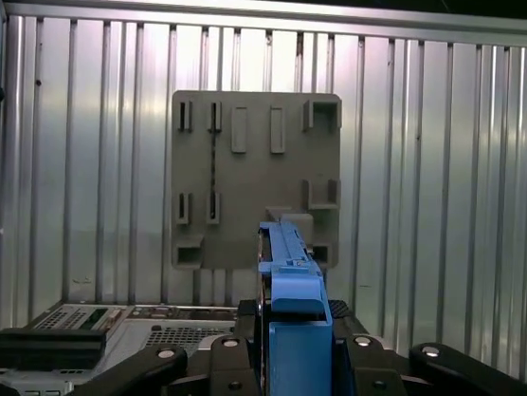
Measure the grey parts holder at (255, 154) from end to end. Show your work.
Physical size ≈ 21.3 cm
Edge pixels: (254, 265), (256, 92)
Apparent size = √((256 - 254)² + (265 - 92)²) = 173 px
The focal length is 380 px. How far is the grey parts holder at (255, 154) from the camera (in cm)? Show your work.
Distance = focal length · physical size / apparent size = 380 · 21.3 / 173 = 46.8 cm
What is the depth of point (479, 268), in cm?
49.7
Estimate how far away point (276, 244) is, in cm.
19.3
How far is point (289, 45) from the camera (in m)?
0.476
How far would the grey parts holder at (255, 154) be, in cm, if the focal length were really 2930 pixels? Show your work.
Distance = focal length · physical size / apparent size = 2930 · 21.3 / 173 = 360.7 cm
